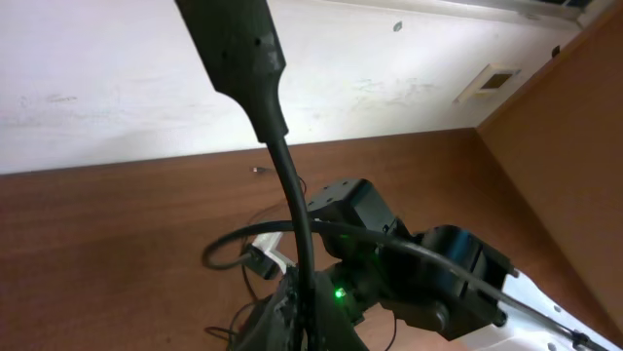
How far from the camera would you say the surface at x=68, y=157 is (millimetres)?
Approx. 560 millimetres

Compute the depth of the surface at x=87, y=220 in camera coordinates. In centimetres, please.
Approx. 53.9 centimetres

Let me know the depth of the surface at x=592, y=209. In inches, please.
Approx. 32.0 inches

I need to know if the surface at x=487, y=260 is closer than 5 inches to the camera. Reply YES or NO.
NO

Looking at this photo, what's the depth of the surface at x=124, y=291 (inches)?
Approx. 19.7 inches

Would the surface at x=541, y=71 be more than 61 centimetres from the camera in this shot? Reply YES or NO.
YES

